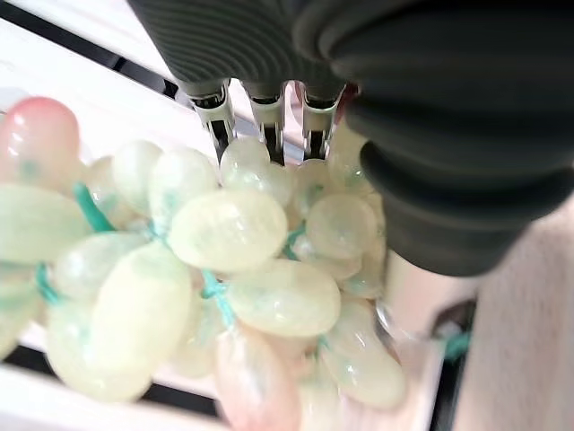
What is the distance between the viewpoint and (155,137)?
156 millimetres

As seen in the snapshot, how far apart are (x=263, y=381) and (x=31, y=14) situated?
21.2cm

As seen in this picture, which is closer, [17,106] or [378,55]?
[378,55]

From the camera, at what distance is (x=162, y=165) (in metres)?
0.10

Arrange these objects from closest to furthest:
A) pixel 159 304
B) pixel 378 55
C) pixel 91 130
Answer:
pixel 378 55, pixel 159 304, pixel 91 130

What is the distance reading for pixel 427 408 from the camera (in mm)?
93

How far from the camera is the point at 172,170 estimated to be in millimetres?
93

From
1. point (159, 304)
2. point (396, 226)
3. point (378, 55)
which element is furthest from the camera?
point (159, 304)

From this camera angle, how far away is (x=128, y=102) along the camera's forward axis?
0.15m

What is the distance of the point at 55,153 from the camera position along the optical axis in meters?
0.11

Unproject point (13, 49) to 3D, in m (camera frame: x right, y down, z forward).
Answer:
(-0.144, -0.094, 0.142)

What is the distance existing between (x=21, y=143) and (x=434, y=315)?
0.16 metres

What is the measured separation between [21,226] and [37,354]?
58mm

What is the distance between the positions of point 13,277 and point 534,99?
5.49 inches

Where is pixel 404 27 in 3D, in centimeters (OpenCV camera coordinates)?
(1.5, -2.9, 3.9)

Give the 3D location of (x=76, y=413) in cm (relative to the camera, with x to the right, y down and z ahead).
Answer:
(-8.9, 7.4, 11.6)

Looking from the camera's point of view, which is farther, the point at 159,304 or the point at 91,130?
the point at 91,130

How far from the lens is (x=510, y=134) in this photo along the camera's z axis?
0.135 feet

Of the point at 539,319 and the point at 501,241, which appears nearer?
the point at 501,241

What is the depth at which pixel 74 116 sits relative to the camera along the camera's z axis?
12.9cm

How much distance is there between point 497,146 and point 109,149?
16.9cm

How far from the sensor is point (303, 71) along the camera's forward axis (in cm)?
7.4

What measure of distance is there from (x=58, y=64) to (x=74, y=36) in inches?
0.68
